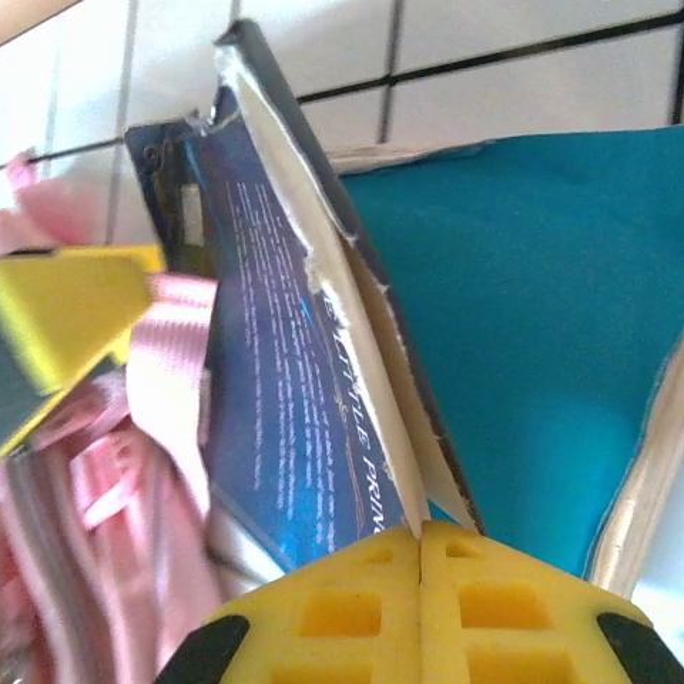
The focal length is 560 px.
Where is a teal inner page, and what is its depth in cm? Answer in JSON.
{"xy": [542, 255], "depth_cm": 16.0}
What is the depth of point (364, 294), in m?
0.090
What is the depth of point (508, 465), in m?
0.163
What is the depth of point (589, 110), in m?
0.158
